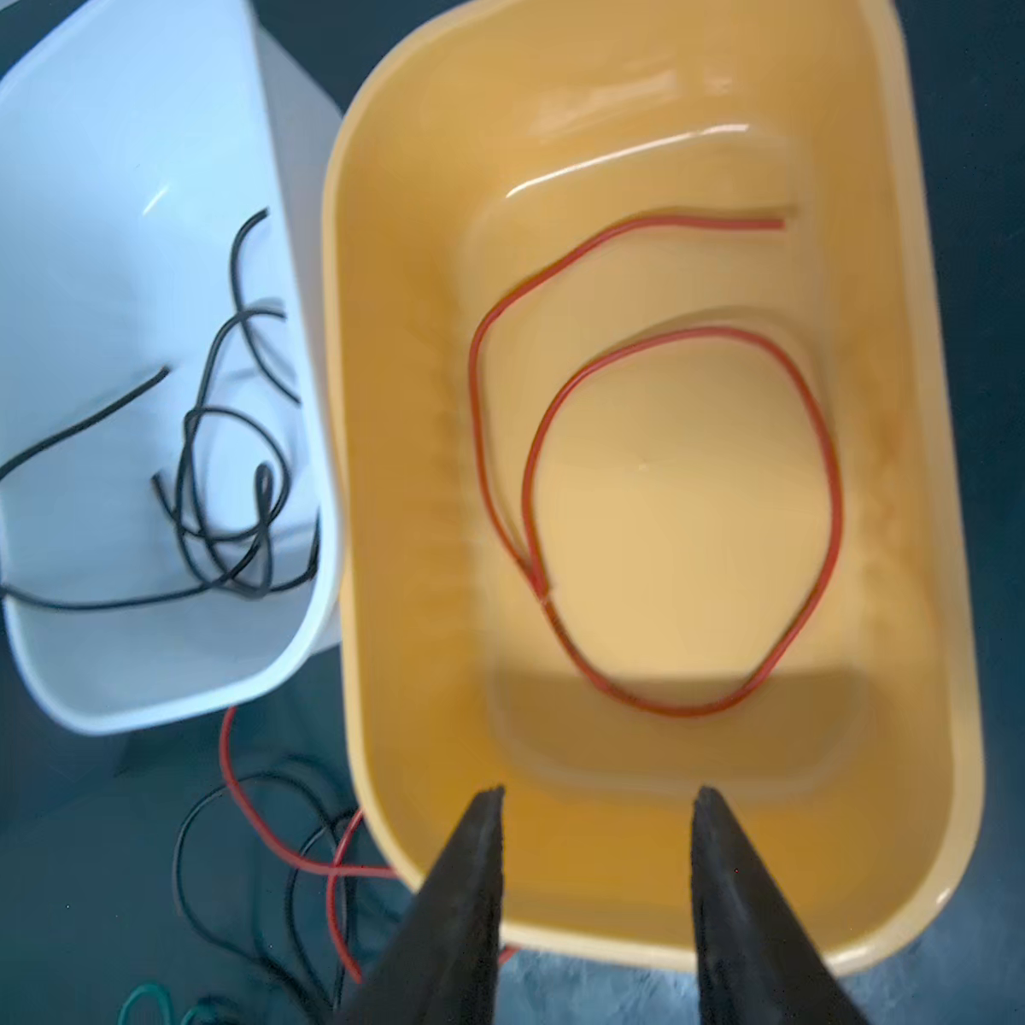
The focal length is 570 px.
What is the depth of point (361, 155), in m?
0.180
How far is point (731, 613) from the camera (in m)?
0.198
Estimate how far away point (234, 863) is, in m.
0.265
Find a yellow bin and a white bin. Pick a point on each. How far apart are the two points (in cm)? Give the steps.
Yellow bin: pixel (541, 119), depth ≈ 19.7 cm
White bin: pixel (154, 125), depth ≈ 25.2 cm
Gap across the image ≈ 17.9 cm
Depth gap = 25.2 - 19.7 = 5.5 cm
Distance = √(gap across the image² + depth gap²) = √(17.9² + 5.5²) = 18.7 cm
